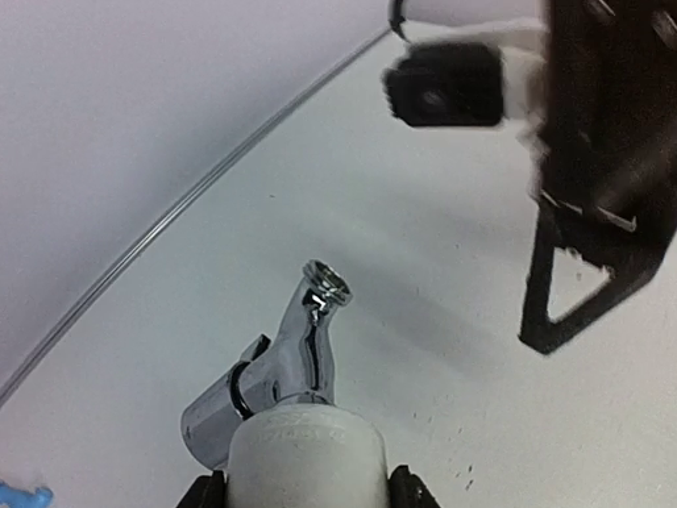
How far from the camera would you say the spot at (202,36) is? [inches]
Estimated at 20.8 inches.
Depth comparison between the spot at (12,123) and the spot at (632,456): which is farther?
The spot at (12,123) lies farther out.
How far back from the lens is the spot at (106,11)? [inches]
The spot at (106,11) sits about 16.4 inches away.
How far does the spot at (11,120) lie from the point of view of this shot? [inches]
15.3 inches from the camera.
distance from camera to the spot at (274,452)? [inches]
3.3 inches.
